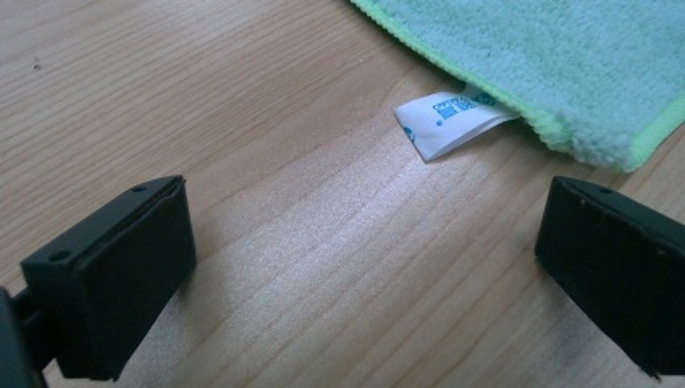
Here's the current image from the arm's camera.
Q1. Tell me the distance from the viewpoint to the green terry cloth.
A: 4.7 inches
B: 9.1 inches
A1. A

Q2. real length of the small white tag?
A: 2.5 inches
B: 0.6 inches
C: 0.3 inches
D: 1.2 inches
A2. D

